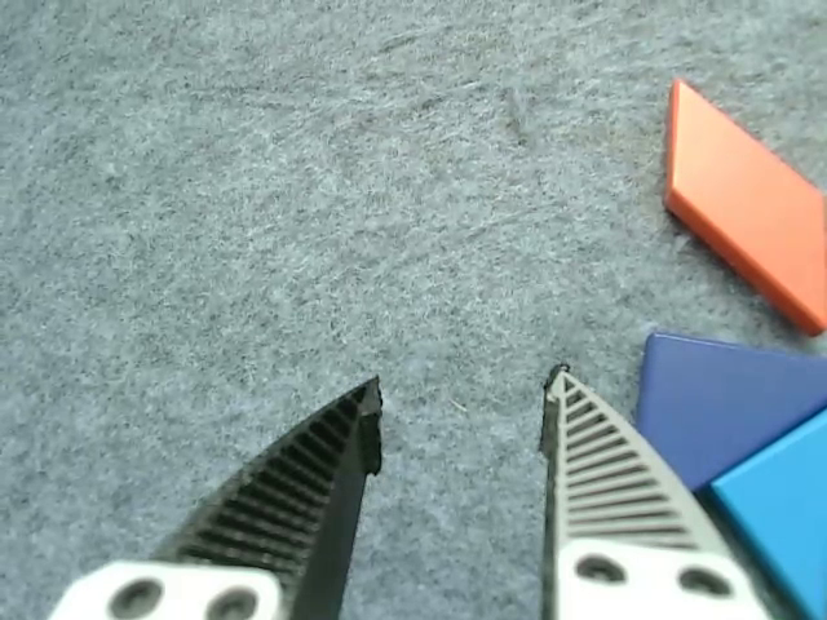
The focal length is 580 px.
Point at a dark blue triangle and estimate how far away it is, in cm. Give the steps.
Location: (716, 401)
Opposite edges: (720, 474), (740, 347)
Span in pixels = sqrt((740 - 720)**2 + (474 - 347)**2) = 129 px
Physical span ~ 2.9 cm
Distance from the camera = focal length * physical span / span in pixels = 580 * 2.9 / 129 = 13.0 cm
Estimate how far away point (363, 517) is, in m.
0.152
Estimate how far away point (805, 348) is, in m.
0.142
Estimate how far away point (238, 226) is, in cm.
18.5
